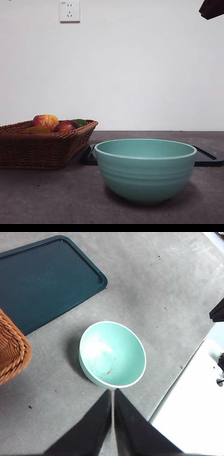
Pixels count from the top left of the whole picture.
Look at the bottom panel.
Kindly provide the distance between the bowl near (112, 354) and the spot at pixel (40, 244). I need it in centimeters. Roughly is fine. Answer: about 29 centimeters
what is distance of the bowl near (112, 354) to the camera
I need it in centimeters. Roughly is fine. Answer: about 41 centimeters
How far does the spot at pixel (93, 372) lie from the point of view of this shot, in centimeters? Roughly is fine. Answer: about 38 centimeters
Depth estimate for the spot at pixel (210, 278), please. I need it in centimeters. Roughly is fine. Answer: about 71 centimeters
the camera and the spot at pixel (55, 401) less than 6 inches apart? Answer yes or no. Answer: no
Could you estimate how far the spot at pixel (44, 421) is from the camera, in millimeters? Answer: about 313 millimeters
